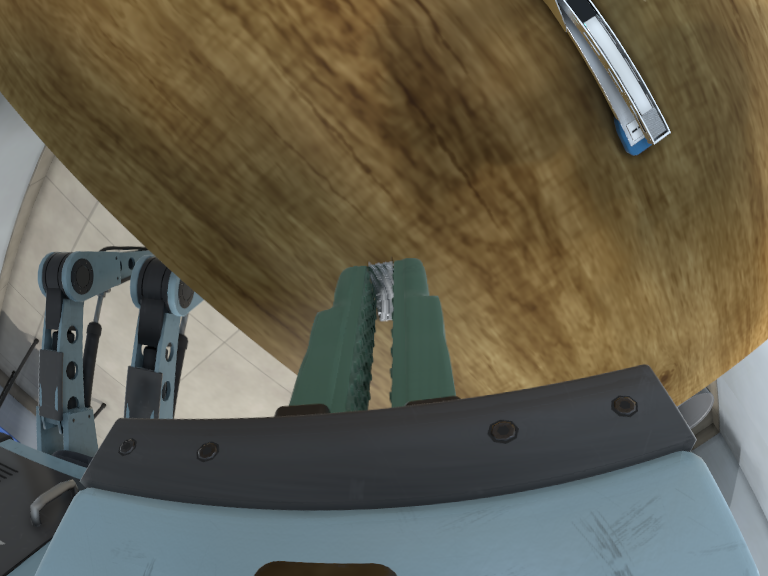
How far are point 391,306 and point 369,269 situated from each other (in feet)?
0.059

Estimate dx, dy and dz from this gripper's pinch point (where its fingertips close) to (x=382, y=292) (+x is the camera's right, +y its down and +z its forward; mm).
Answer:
(-1, 3, -2)

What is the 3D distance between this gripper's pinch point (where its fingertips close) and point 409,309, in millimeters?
40

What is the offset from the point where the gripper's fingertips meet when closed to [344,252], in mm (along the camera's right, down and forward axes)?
(-21, -17, 55)

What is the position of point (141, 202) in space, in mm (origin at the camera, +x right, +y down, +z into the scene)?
(-134, -47, 190)

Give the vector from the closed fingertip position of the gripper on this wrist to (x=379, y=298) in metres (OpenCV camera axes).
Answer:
(-0.002, 0.005, 0.000)

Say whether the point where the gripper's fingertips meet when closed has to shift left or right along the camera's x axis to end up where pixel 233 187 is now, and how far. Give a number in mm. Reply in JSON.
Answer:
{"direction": "left", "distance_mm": 76}

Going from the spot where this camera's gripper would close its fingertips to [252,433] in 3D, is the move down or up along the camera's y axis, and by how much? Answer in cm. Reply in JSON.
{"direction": "down", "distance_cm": 2.7}

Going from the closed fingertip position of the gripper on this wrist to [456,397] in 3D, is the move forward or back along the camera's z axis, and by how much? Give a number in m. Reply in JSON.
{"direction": "back", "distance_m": 0.073}

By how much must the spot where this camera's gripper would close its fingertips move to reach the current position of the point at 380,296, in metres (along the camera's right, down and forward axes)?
(-0.002, 0.004, -0.001)

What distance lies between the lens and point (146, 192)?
0.612 ft

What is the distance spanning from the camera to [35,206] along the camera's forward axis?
944 millimetres

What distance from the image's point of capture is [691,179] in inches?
7.01

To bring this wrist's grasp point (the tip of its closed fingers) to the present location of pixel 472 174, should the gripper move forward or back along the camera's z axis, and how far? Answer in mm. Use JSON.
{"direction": "forward", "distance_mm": 31}

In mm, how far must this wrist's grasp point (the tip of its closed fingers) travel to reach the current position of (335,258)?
64

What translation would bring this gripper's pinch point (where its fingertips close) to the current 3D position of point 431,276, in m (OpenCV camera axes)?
(0.025, -0.005, 0.063)

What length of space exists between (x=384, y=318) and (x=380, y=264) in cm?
2.4

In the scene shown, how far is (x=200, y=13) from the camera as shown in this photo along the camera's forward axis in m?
0.139

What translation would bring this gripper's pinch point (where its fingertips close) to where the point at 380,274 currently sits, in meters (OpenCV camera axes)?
(-0.002, -0.004, -0.005)
